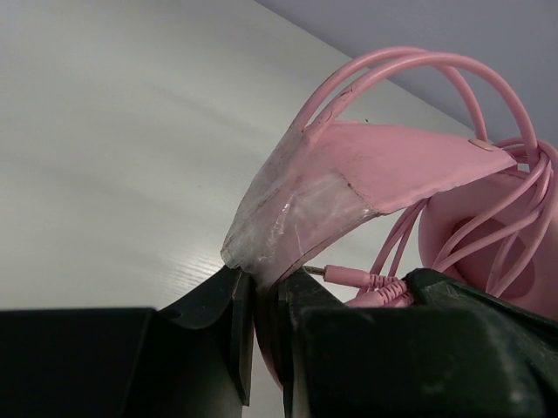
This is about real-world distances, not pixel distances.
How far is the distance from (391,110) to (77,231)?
19.51 inches

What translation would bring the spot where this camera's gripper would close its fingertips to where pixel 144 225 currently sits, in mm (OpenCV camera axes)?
(-121, -5, 166)

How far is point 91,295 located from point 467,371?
302 millimetres

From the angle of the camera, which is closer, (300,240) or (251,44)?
(300,240)

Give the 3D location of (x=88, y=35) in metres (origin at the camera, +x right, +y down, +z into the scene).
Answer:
(-0.214, -0.198, 0.374)

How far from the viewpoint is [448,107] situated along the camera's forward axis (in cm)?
64.6

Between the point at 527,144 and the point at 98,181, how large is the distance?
32.6cm

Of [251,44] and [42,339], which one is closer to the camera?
[42,339]

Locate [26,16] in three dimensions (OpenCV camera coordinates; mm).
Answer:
(-264, -204, 350)

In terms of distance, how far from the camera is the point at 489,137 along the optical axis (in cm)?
68.6

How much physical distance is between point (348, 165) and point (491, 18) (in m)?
0.562

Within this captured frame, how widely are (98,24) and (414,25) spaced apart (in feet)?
1.480

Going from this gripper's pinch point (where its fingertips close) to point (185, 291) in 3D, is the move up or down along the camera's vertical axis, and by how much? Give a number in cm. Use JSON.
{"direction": "down", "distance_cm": 5.4}

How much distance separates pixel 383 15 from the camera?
1.733ft

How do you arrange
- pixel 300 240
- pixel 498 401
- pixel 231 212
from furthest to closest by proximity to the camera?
pixel 231 212 > pixel 300 240 > pixel 498 401

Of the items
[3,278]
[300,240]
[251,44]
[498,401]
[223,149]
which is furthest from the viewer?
[251,44]

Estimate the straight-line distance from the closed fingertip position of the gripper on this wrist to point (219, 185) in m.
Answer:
0.232

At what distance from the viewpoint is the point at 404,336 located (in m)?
0.032

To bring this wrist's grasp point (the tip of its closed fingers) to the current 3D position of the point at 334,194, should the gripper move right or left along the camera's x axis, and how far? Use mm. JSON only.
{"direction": "right", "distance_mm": 23}

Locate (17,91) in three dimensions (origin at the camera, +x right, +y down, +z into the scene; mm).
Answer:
(-247, -114, 315)

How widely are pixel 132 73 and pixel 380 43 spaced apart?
402 mm

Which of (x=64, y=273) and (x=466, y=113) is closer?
(x=64, y=273)

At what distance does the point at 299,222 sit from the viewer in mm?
106

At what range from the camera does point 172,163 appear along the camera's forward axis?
0.355 meters

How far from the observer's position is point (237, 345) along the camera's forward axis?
7.4cm

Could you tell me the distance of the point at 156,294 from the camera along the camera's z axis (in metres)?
0.296

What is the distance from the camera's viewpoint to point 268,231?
4.26 inches
